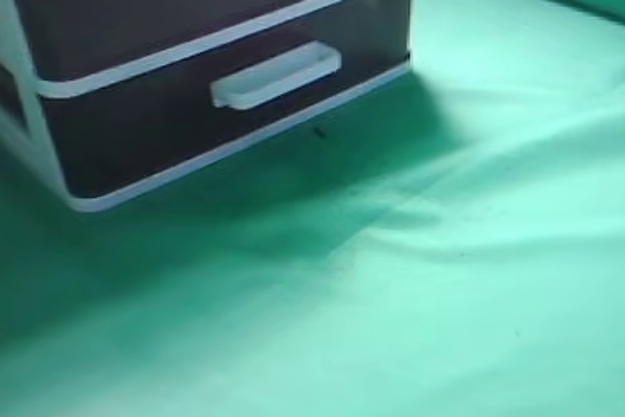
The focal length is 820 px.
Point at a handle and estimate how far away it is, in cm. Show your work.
Position in the image: (296, 68)
Endpoints: (214, 103), (338, 52)
Apparent size = √((338 - 214)² + (103 - 52)²) = 134 px
True size ≈ 10.6 cm
Depth = focal length × true size / apparent size = 820 × 10.6 / 134 = 64.9 cm
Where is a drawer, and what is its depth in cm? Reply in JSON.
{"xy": [113, 0], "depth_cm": 51.4}
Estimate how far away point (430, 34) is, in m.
0.811
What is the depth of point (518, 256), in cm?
57.3
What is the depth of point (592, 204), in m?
0.620
